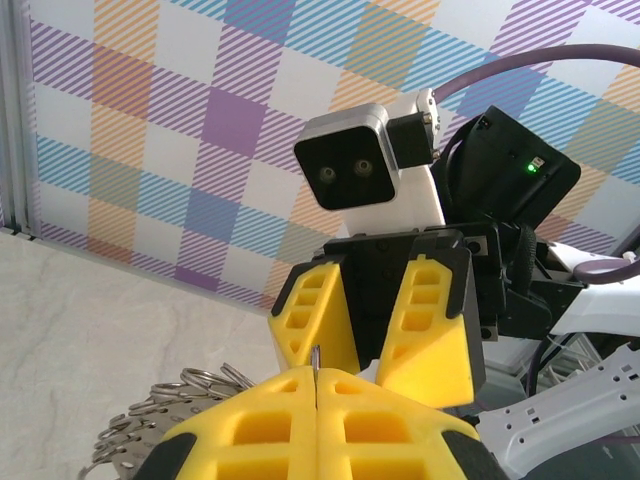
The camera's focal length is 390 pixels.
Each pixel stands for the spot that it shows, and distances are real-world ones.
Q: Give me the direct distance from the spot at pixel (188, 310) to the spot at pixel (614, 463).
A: Approximately 80.5cm.
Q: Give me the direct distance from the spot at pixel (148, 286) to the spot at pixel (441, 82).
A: Approximately 57.1cm.
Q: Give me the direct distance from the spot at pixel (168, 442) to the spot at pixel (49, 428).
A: Approximately 51.9cm.
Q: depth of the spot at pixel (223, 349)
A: Around 62.5cm.
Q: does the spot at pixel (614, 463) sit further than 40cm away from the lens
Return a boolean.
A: true
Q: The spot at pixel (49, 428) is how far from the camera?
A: I'd estimate 45.3cm.
